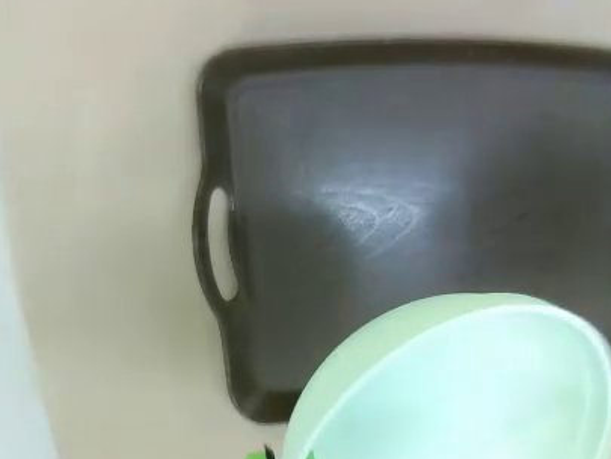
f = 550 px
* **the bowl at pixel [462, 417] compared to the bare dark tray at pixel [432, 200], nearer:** bowl
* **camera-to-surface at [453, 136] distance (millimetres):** 447
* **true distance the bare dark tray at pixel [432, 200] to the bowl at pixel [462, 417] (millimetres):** 287
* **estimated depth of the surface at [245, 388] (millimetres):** 432
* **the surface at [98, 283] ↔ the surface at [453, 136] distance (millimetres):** 314
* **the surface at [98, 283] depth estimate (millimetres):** 413
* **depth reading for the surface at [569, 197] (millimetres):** 472
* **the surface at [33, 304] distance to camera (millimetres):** 405
